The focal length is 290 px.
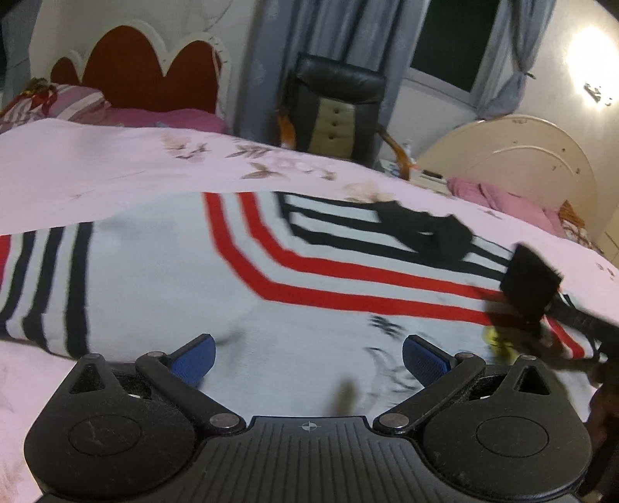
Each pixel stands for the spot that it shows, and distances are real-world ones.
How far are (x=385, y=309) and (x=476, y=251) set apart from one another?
209 millimetres

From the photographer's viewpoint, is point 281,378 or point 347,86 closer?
point 281,378

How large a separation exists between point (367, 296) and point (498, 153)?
184.2 cm

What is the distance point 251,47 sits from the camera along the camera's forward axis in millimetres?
1156

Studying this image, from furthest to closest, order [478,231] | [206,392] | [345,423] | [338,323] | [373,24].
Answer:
[373,24] → [478,231] → [338,323] → [206,392] → [345,423]

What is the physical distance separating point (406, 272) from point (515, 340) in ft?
0.493

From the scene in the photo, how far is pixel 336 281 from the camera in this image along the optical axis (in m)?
0.260

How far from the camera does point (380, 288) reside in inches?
10.54

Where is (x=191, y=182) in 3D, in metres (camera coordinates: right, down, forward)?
(-0.147, -0.107, 0.325)

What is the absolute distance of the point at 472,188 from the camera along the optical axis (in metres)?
1.571

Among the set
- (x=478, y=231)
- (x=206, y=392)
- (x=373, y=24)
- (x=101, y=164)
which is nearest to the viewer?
(x=206, y=392)

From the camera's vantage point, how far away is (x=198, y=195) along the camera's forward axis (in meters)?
0.290

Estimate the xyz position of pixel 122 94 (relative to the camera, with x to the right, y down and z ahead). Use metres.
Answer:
(-1.114, -1.033, 1.215)

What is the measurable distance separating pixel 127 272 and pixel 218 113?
1.515 m

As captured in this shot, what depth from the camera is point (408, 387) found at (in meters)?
0.196

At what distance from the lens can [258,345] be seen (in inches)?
7.67

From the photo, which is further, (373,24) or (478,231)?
(373,24)

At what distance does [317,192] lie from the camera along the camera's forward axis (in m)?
0.374

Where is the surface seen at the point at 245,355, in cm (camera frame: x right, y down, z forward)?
(-4.4, 5.8, 18.7)

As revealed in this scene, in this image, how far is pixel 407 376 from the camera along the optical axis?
20.3cm

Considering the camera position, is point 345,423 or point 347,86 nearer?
point 345,423

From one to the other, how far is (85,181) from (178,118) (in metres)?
1.279

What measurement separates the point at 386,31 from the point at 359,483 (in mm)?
1628
